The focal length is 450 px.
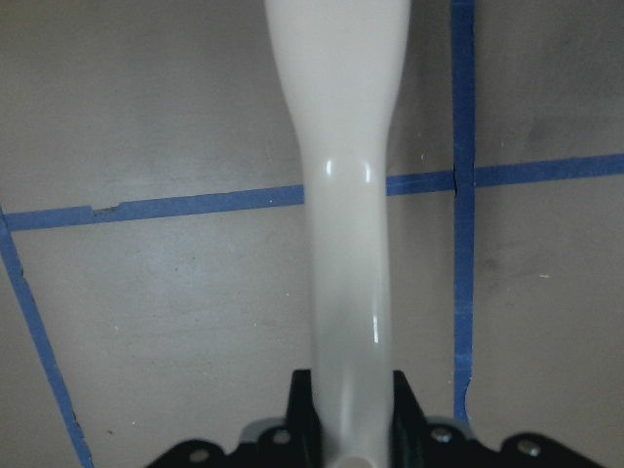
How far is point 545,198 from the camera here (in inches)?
8.69

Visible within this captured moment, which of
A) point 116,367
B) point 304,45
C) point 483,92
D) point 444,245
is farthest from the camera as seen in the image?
point 116,367

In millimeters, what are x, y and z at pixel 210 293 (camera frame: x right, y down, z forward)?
(-57, 32, 250)

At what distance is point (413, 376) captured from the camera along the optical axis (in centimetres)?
26.2

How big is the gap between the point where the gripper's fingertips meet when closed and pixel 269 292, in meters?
0.10

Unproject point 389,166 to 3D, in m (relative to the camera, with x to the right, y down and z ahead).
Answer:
(0.037, -0.034, 0.219)

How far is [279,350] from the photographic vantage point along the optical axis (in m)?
0.26

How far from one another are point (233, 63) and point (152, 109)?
0.04 metres

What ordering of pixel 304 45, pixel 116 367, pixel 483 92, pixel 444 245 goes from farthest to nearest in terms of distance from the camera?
1. pixel 116 367
2. pixel 444 245
3. pixel 483 92
4. pixel 304 45

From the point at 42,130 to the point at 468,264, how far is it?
225 mm

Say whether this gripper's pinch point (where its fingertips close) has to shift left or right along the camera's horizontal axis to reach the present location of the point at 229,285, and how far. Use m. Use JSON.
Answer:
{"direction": "left", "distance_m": 0.058}

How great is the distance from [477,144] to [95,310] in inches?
8.80

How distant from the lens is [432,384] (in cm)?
26.3

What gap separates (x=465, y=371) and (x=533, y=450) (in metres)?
0.16

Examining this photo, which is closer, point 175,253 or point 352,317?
point 352,317

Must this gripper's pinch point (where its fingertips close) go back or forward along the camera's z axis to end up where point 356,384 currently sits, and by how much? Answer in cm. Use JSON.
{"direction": "back", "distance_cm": 3.7}

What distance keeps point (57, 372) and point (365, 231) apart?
24.5 cm

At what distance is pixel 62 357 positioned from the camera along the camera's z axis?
10.67 inches

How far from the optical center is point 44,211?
0.24m

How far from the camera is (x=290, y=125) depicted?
0.21 metres

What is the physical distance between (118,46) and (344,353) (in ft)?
0.57

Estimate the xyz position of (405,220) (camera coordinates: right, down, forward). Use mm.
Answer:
(46, -8, 229)

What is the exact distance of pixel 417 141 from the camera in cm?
21.4

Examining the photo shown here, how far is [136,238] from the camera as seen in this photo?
9.46 inches

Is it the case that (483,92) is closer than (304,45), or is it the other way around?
(304,45)

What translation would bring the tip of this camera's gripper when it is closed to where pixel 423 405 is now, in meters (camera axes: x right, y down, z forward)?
(0.053, 0.043, 0.109)

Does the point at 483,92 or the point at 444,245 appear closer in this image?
the point at 483,92
